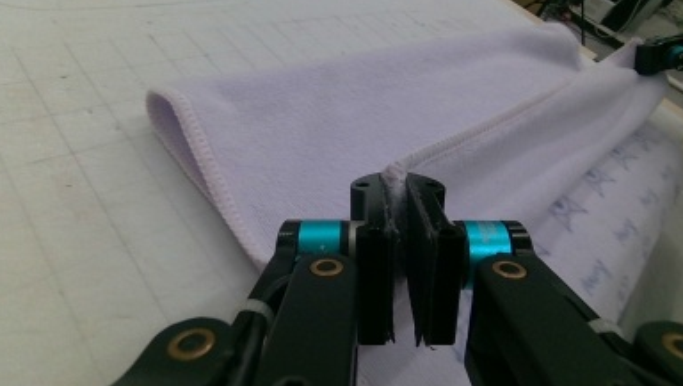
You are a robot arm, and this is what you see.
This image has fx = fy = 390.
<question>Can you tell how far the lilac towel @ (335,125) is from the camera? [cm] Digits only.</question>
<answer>19.7</answer>
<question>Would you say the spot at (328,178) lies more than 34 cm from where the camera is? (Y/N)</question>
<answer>N</answer>
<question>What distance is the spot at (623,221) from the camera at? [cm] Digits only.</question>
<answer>22.1</answer>
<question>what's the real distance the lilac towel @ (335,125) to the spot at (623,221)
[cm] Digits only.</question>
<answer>17.9</answer>
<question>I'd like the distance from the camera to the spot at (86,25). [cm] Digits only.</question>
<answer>20.2</answer>
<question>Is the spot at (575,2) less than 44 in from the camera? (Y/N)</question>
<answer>N</answer>
